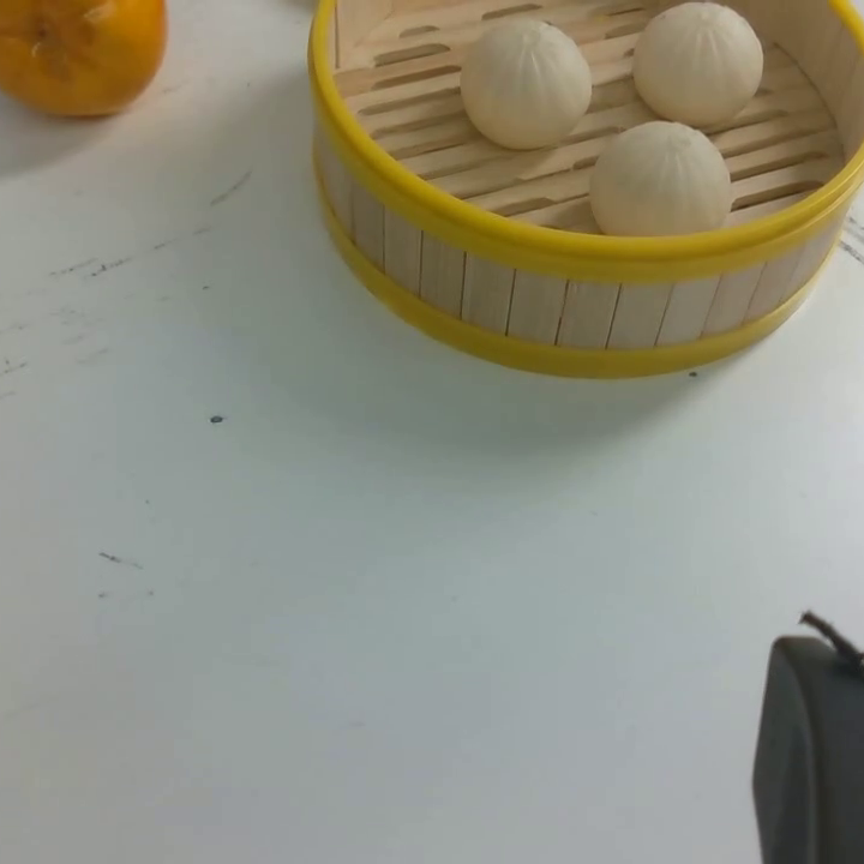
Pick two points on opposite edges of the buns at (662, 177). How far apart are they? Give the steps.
Physical span ≈ 5.0 cm
Opposite edges: (589, 181), (729, 175)
Span in the image = √((729 - 589)² + (181 - 175)²) = 140 px
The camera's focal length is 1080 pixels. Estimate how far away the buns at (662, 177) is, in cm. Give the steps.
Distance = focal length · physical span / span in the image = 1080 · 5.0 / 140 = 38.6 cm
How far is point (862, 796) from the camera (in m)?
0.088
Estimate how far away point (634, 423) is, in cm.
40.2
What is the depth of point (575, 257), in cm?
35.9
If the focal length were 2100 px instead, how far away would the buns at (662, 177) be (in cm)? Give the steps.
Distance = focal length · physical span / span in the image = 2100 · 5.0 / 140 = 75.0 cm
